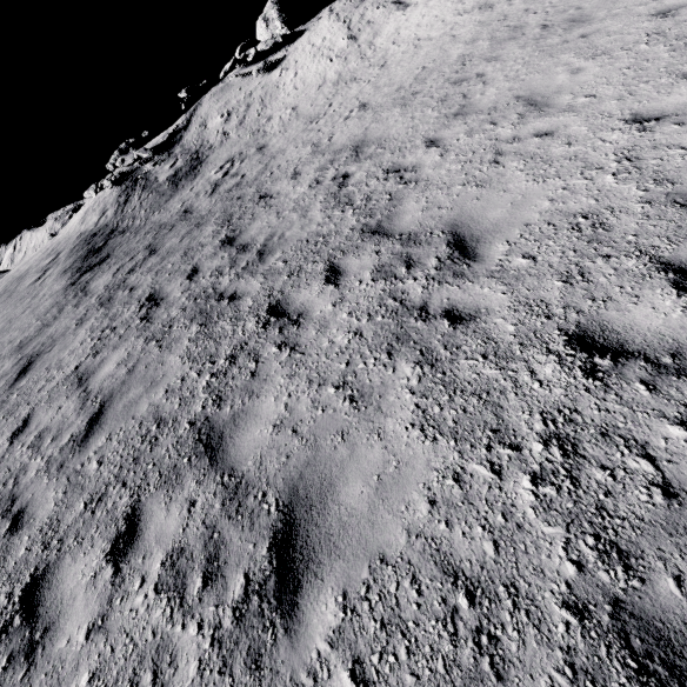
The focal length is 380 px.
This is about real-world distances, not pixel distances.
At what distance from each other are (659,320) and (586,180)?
2586mm

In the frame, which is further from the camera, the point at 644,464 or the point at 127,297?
the point at 127,297

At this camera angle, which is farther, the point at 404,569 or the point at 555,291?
the point at 555,291

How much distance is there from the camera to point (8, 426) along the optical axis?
21.8ft

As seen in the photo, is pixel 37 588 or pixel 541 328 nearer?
pixel 541 328

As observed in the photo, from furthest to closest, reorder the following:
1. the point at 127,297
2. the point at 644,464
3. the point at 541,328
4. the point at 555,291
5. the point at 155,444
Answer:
the point at 127,297 → the point at 155,444 → the point at 555,291 → the point at 541,328 → the point at 644,464

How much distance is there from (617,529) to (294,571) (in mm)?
2243

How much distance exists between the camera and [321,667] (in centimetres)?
242

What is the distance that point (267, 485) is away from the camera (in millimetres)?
3585

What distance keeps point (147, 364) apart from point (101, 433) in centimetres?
130

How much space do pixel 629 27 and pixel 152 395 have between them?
36.0 feet

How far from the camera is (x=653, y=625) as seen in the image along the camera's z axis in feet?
6.47

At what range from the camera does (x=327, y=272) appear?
5.96 meters

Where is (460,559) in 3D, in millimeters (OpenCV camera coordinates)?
(791, 1457, 2531)

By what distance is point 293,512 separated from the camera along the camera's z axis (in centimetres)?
328

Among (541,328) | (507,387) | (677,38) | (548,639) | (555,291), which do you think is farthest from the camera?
(677,38)

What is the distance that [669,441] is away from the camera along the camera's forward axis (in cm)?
249

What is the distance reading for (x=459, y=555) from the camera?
2.55m

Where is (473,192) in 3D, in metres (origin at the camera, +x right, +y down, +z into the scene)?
(2.01, -2.34, 5.77)

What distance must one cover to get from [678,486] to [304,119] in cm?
1612

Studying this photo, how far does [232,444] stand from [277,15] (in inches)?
1253

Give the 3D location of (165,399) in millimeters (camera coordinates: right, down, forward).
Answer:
(-2479, 778, 5293)

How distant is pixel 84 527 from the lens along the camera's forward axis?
4.16 meters
